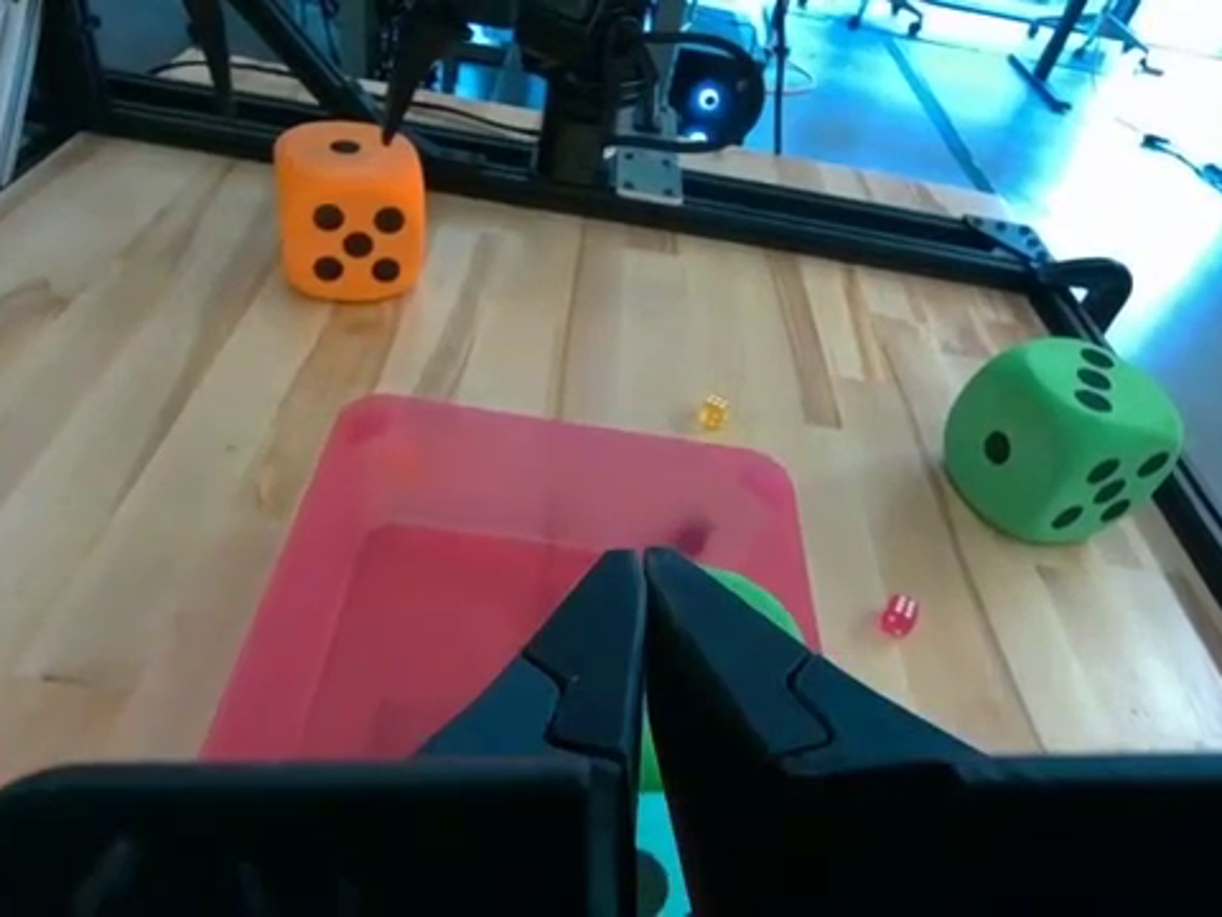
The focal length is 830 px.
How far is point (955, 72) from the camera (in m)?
4.014
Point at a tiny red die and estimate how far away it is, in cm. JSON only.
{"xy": [897, 620], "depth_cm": 37.3}
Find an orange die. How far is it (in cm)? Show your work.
Pixel: (347, 177)
Edges: (350, 123), (350, 301)
Size in pixels = 301 - 123 = 178 px
Actual size ≈ 10.3 cm
Depth = focal length × actual size / size in pixels = 830 × 10.3 / 178 = 48.0 cm
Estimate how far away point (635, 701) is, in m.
0.069
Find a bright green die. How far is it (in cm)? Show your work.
Pixel: (1060, 424)
Edges: (982, 516), (1131, 366)
Size in pixels = √((1131 - 982)² + (516 - 366)²) = 211 px
Actual size ≈ 10.4 cm
Depth = focal length × actual size / size in pixels = 830 × 10.4 / 211 = 40.9 cm
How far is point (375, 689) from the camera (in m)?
0.316
